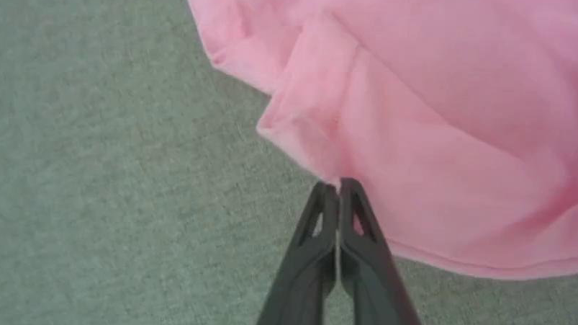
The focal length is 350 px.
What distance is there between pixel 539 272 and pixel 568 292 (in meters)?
0.02

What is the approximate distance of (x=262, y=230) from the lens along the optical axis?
0.464 feet

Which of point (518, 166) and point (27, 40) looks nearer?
point (518, 166)

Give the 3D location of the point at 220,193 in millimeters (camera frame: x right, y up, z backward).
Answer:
(-26, -12, -146)

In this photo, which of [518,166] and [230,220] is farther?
[230,220]

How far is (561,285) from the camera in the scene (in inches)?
4.75

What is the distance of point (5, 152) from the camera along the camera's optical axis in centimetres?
17.6

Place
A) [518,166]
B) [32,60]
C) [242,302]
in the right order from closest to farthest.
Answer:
1. [518,166]
2. [242,302]
3. [32,60]

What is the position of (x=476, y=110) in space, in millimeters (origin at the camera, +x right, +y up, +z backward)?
(72, 20, -126)

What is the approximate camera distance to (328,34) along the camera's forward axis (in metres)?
0.13

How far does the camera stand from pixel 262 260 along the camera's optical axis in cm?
14.1

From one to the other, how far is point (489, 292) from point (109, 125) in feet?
0.55

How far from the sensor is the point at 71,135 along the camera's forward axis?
0.17 meters

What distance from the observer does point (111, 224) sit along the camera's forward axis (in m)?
0.16

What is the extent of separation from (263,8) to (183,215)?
0.289 feet

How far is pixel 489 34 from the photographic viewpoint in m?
0.12

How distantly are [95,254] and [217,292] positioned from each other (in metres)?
0.05

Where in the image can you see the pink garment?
(468, 75)
